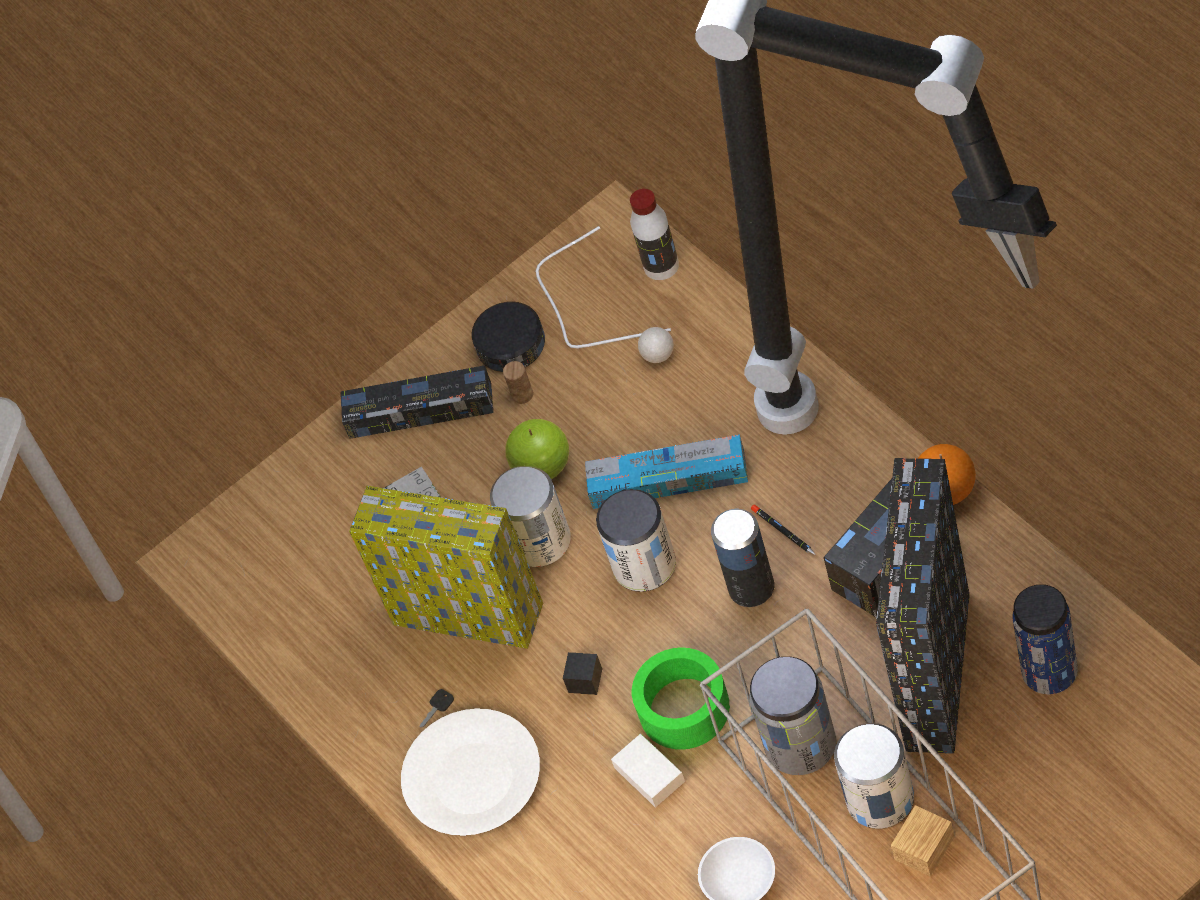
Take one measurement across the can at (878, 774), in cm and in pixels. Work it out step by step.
True span ≈ 7.1 cm
Endpoints: (841, 784), (907, 767)
Span in pixels = sqrt((907 - 841)^2 + (784 - 767)^2) = 68 px
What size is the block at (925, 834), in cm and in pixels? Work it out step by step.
True span ≈ 6.2 cm
Endpoints: (908, 865), (937, 815)
Span in pixels = sqrt((937 - 908)^2 + (865 - 815)^2) = 58 px
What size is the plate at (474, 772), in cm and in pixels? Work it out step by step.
True span ≈ 15.5 cm
Endpoints: (401, 772), (538, 772)
Span in pixels = 538 - 401 = 137 px
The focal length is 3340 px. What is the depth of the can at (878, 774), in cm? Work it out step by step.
Distance = focal length * true span / span in pixels = 3340 * 7.1 / 68 = 348.7 cm
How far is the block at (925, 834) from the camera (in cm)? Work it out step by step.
Distance = focal length * true span / span in pixels = 3340 * 6.2 / 58 = 357.0 cm
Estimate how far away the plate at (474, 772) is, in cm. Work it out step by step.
Distance = focal length * true span / span in pixels = 3340 * 15.5 / 137 = 377.9 cm
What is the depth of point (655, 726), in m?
3.657
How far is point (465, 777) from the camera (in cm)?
371.4
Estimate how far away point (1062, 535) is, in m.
4.497
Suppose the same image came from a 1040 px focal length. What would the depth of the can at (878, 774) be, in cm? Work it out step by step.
Distance = focal length * true span / span in pixels = 1040 * 7.1 / 68 = 108.6 cm
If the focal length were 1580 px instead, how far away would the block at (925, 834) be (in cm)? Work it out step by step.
Distance = focal length * true span / span in pixels = 1580 * 6.2 / 58 = 168.9 cm
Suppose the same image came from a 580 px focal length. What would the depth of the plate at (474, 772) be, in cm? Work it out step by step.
Distance = focal length * true span / span in pixels = 580 * 15.5 / 137 = 65.6 cm
